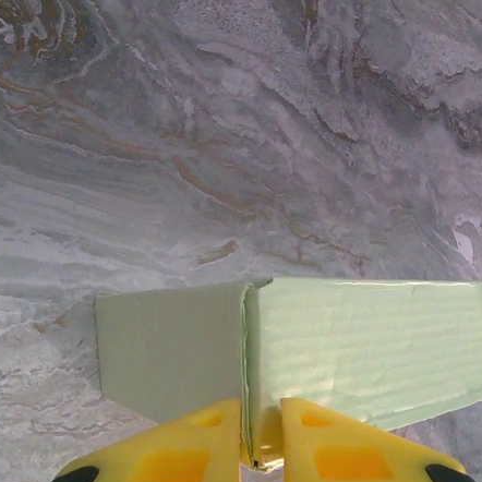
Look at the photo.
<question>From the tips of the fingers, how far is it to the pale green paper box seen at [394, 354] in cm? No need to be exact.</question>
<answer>5 cm.</answer>
